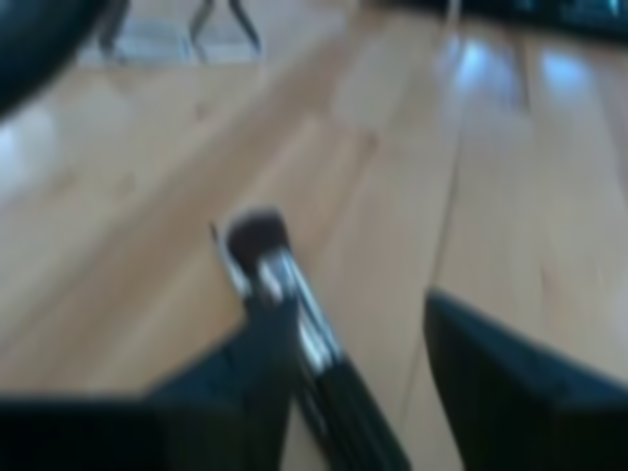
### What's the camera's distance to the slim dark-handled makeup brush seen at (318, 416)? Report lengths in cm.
~11.6 centimetres

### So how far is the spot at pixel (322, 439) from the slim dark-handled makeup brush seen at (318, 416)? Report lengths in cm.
~0.6 centimetres

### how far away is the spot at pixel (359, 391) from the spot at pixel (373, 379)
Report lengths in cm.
~1.7 centimetres

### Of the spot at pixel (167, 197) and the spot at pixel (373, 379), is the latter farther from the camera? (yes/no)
no

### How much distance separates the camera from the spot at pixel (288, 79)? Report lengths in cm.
~28.8 centimetres

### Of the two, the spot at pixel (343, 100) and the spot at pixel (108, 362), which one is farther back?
the spot at pixel (343, 100)

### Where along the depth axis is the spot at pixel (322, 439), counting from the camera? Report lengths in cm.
~11.3 centimetres

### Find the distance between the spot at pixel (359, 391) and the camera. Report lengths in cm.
~11.6 centimetres

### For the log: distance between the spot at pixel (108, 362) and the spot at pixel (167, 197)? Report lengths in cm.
~8.0 centimetres

